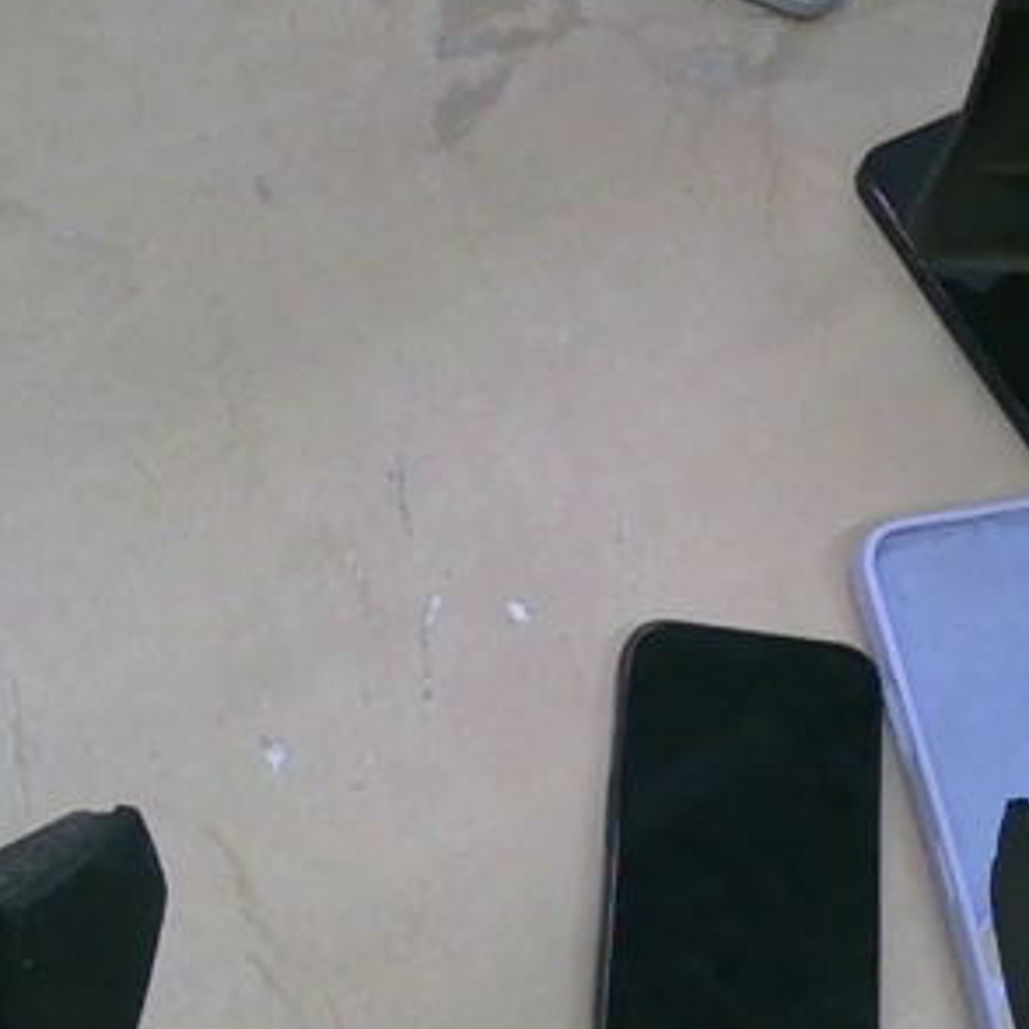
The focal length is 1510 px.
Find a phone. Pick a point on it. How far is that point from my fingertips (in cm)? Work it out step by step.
Where the fingertips would meet: pixel (580, 836), depth ≈ 14.8 cm
Phone: pixel (743, 792), depth ≈ 38.1 cm
Forward = object depth - fingertip depth = 38.1 - 14.8 = 23.3 cm
Right of the fingertips ≈ 2.9 cm
Down from the fingertips ≈ 2.8 cm
Straight-line distance = √(forward² + right² + down²) = √(23.3² + 2.9² + 2.8²) = 23.6 cm
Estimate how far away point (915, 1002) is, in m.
0.382
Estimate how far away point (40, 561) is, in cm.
36.5
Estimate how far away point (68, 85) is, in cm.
40.5
